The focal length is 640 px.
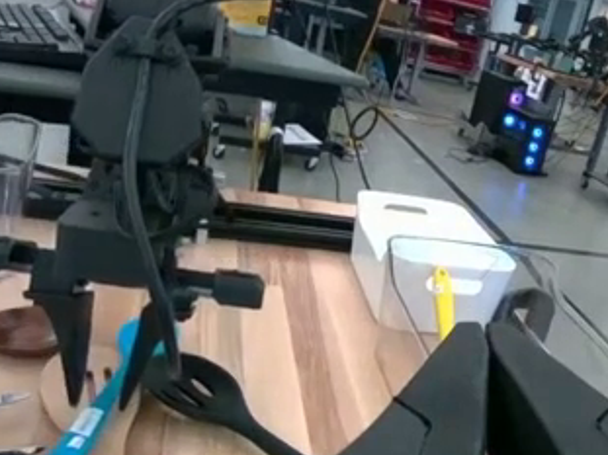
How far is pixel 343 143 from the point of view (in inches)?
185.21

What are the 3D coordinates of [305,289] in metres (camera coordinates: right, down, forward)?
(0.005, 0.066, 0.679)

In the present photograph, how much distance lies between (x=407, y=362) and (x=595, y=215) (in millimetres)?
4193

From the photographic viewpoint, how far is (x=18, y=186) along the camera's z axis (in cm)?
59.4

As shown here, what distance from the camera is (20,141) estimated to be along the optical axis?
68.3 centimetres

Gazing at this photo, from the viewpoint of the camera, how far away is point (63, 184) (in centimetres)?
79.3

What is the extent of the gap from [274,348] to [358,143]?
4132 millimetres

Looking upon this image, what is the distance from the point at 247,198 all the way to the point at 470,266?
0.373 metres

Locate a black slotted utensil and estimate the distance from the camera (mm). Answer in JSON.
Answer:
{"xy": [216, 405], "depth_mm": 463}

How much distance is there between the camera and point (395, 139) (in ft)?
16.956

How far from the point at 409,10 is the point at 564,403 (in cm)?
581.1

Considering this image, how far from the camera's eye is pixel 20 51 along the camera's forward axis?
1.078 m

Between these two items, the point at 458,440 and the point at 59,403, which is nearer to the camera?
the point at 458,440

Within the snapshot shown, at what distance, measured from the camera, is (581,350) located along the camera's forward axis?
60.5 centimetres

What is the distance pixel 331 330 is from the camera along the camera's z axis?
60.8 cm

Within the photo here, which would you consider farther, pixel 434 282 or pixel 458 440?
pixel 434 282

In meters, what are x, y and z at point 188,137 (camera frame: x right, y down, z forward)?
(-0.059, -0.048, 0.358)

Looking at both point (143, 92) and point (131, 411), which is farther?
point (131, 411)
